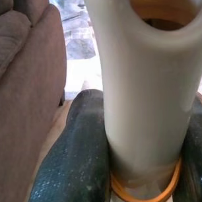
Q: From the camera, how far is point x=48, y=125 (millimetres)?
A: Point x=48, y=125 has a depth from the camera of 949 millimetres.
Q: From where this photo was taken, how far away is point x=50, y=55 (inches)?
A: From the viewpoint of this photo, point x=50, y=55 is 36.2 inches away.
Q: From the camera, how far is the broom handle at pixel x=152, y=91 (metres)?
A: From the viewpoint of this photo, the broom handle at pixel x=152, y=91 is 0.058 metres away.
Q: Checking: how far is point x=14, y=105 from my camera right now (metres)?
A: From where the picture was taken, point x=14, y=105 is about 0.682 metres away.
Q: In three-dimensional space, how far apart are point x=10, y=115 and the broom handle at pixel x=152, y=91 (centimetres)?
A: The segment joining point x=10, y=115 and the broom handle at pixel x=152, y=91 has a length of 64.5 centimetres.
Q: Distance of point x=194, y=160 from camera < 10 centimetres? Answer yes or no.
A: Yes.
